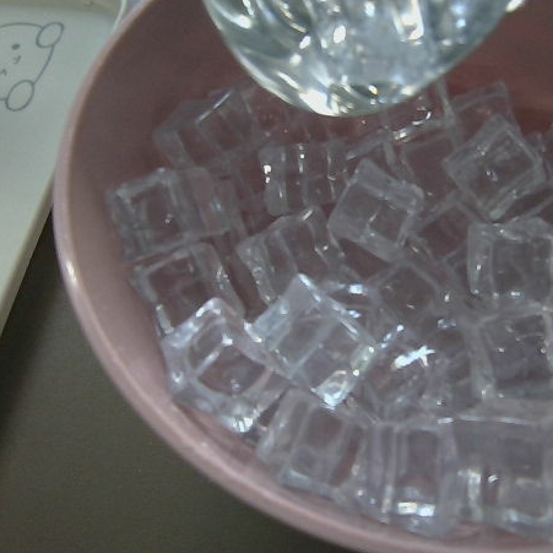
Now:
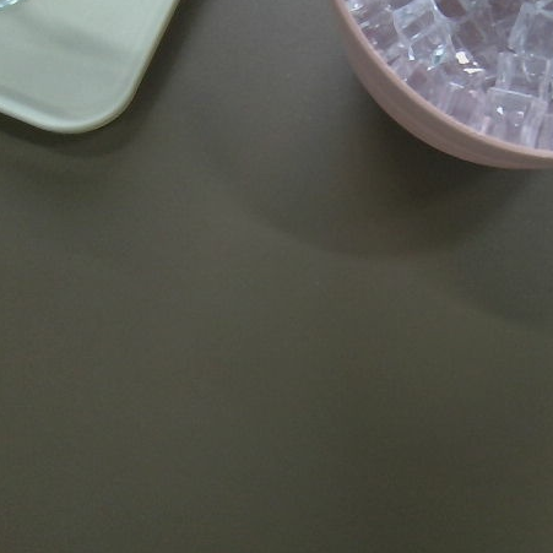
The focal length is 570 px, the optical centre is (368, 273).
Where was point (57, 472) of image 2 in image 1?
out of view
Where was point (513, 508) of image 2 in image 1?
out of view
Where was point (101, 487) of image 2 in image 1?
out of view
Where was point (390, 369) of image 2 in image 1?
out of view
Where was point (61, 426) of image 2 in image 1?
out of view
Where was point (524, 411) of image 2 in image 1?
out of view
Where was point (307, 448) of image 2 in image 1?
out of view
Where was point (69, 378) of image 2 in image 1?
out of view
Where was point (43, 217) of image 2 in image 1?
out of view
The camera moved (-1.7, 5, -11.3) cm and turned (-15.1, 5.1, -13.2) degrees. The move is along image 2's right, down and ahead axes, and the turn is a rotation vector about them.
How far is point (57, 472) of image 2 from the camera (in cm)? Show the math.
Match in image 1: out of view, so can't triangulate
Depth by eye ~ 27.1 cm
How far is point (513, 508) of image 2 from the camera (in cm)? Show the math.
Match in image 1: out of view, so can't triangulate
Depth by eye ~ 30.9 cm
